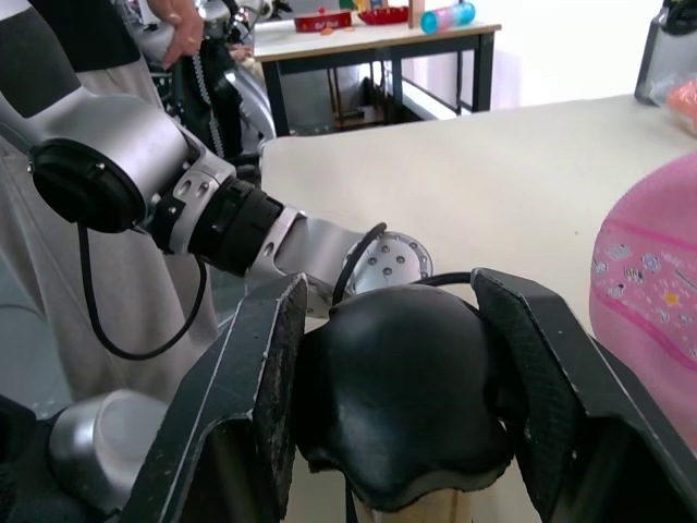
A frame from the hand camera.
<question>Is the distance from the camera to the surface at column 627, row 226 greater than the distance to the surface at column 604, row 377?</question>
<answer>Yes.</answer>
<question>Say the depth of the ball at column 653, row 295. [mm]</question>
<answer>About 224 mm from the camera.</answer>
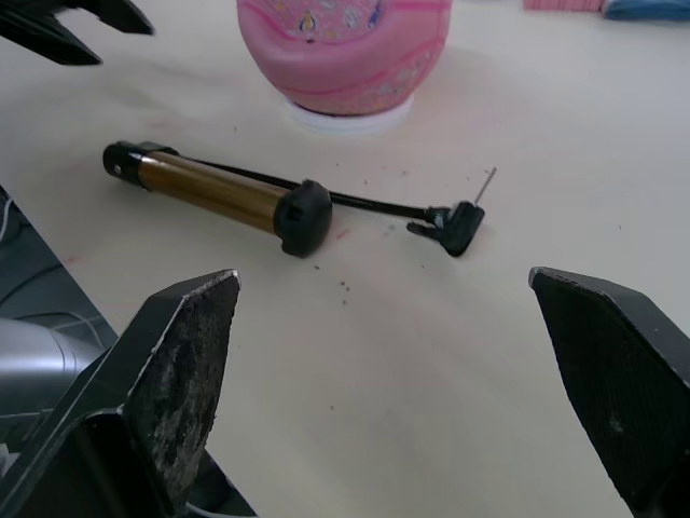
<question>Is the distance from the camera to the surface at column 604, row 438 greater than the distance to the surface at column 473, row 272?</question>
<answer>No.</answer>
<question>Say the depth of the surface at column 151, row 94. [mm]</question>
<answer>About 439 mm from the camera.</answer>
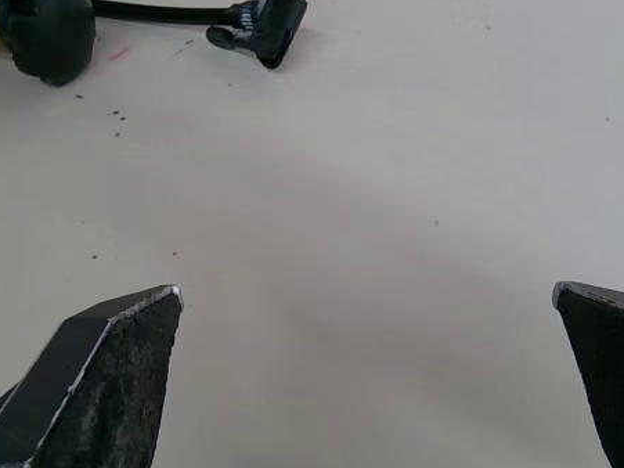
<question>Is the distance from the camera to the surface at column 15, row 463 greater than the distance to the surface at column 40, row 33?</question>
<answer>No.</answer>
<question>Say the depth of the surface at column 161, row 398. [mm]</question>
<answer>About 88 mm from the camera.</answer>
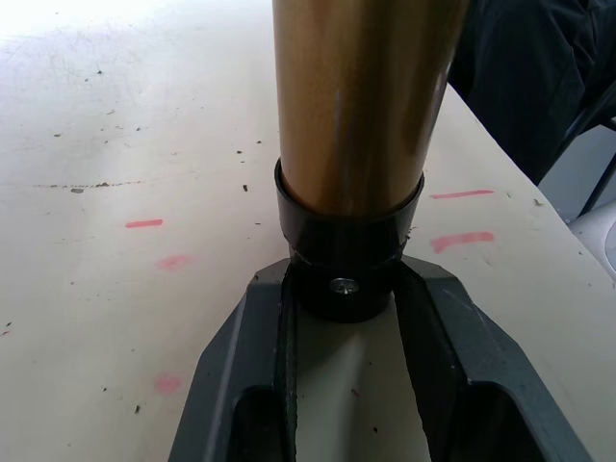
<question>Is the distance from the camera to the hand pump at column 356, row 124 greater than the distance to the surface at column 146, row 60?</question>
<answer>No.</answer>
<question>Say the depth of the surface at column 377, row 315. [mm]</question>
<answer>About 101 mm from the camera.</answer>
